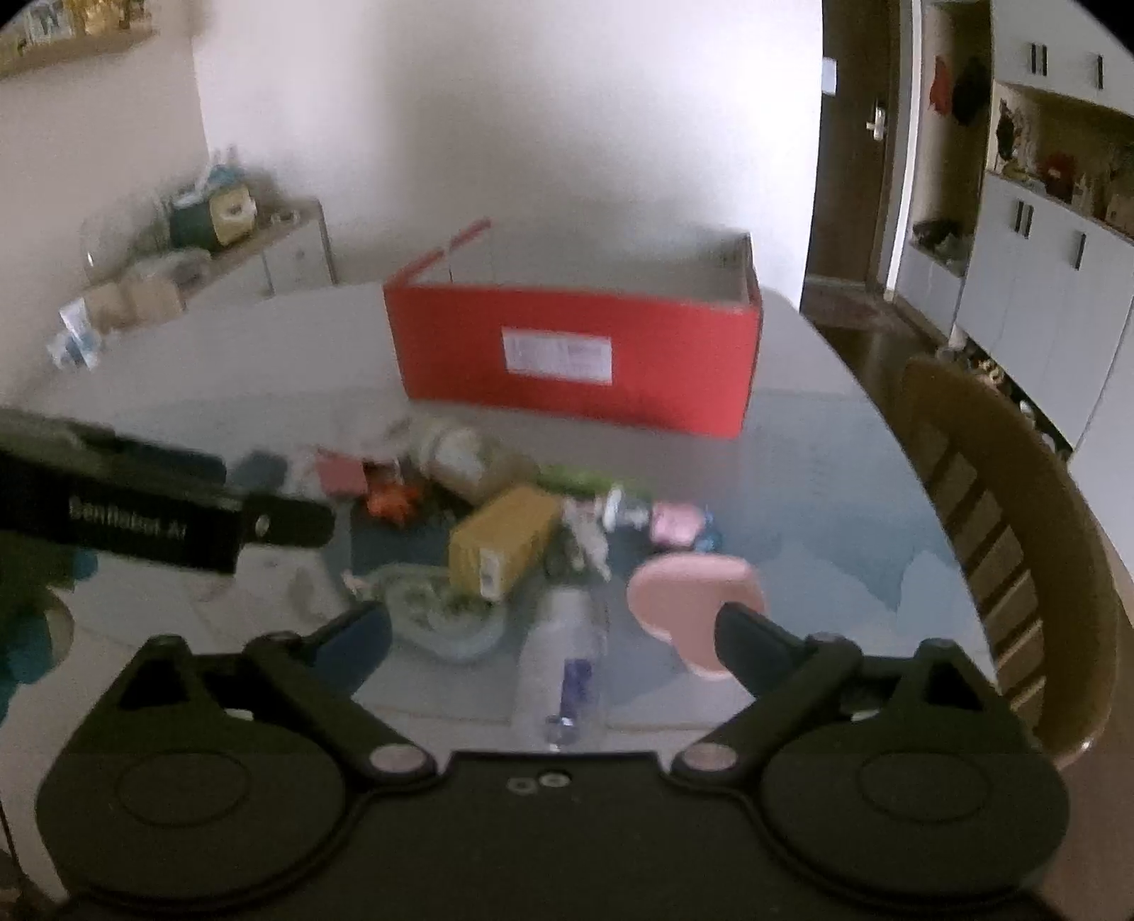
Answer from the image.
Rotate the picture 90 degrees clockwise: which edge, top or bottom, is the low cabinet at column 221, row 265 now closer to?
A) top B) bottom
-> A) top
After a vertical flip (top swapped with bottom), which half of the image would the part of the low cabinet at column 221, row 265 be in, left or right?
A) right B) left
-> B) left
